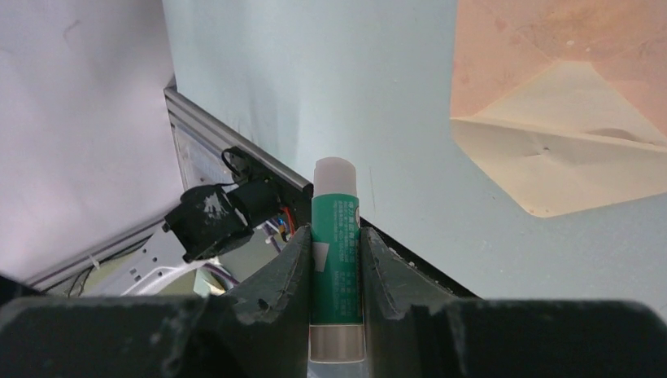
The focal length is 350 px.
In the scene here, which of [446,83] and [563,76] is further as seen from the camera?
[446,83]

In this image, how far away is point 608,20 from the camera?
0.20 m

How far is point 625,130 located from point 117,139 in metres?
0.70

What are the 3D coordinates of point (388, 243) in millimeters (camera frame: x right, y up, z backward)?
(65, -65, -412)

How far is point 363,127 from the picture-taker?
1.182 feet

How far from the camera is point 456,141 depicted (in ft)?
0.96

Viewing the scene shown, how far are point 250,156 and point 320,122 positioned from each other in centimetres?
16.5

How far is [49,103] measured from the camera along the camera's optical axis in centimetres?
52.0

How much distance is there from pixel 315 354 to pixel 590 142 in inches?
8.86

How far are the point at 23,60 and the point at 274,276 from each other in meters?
0.59

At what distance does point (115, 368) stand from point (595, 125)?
274 millimetres

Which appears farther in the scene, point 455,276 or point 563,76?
point 455,276

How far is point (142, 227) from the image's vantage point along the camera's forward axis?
2.469ft

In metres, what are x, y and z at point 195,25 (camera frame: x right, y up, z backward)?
(-0.194, 0.230, -0.492)

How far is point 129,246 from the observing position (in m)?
0.74

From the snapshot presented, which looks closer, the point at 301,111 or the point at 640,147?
the point at 640,147

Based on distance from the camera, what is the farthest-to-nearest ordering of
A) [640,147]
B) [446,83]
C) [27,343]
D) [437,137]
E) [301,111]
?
[301,111] → [437,137] → [446,83] → [640,147] → [27,343]

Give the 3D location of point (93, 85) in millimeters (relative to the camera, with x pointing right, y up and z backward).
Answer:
(-379, 164, -553)

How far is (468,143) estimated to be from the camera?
0.29 meters

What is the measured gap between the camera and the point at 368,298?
109 millimetres

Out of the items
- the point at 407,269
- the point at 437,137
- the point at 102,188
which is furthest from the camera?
the point at 102,188

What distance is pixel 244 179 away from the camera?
1.760ft

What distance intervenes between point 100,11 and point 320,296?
1.955ft
